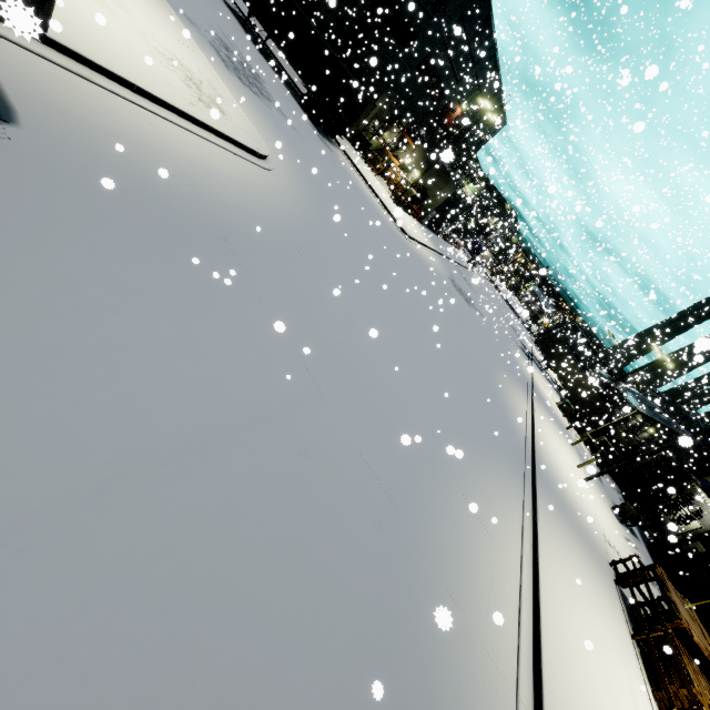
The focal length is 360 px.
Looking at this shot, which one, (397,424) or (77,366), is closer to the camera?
(77,366)

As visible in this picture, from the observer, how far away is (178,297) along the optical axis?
19.0 ft

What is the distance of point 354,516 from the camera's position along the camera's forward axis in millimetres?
5879

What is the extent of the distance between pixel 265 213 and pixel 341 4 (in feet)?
111

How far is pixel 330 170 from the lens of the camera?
20672mm

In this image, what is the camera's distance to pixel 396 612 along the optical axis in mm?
5367

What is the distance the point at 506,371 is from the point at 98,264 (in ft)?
85.1

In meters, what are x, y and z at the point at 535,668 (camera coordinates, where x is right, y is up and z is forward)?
(3.56, -6.20, 7.02)

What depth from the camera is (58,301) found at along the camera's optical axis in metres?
4.27

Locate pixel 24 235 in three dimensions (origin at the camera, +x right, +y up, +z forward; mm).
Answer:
(-4129, 1492, 4441)

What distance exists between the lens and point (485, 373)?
20203 mm

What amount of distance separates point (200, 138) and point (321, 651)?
11.9 metres

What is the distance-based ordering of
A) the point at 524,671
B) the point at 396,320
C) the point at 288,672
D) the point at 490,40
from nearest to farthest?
the point at 288,672 → the point at 524,671 → the point at 396,320 → the point at 490,40

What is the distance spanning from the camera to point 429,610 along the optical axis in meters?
5.93

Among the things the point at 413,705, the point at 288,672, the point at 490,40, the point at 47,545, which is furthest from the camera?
the point at 490,40

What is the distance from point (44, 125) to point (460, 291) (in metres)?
31.4

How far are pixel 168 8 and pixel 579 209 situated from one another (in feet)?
56.8

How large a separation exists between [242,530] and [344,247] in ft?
38.3

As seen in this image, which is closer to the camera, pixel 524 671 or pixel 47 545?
pixel 47 545

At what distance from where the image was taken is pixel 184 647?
328cm

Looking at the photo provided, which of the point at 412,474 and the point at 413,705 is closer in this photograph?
the point at 413,705

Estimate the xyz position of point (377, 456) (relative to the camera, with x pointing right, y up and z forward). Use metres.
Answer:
(0.47, -2.12, 7.41)

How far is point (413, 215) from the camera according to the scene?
36500 millimetres
